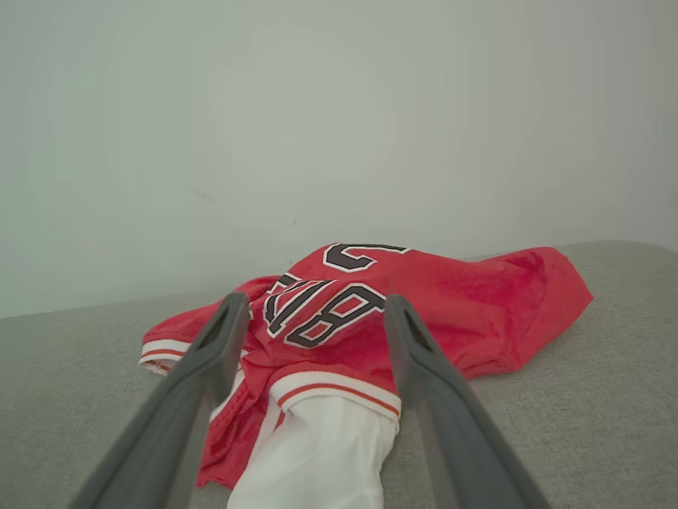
<question>I need the actual distance from pixel (667, 155) to pixel (105, 420), not the on-screen one. [cm]</question>
<answer>85.3</answer>
<question>In this picture, how far from the camera is pixel (105, 420), in cm?</question>
<answer>25.4</answer>
<question>Order pixel (543, 414) and pixel (667, 155) by distance to the camera: which is closest?</question>
<answer>pixel (543, 414)</answer>
<question>Which one is closer up, pixel (224, 430) or pixel (489, 363)?</question>
<answer>pixel (224, 430)</answer>
<question>What's the camera's distance to pixel (123, 61), in cm?</question>
<answer>52.8</answer>
<question>how far away is pixel (387, 414) from the camera in this shot
[cm]</question>
<answer>19.7</answer>
<question>Based on this photo, what's the distance between pixel (543, 414) and pixel (123, 61), in cm?</question>
<answer>69.6</answer>
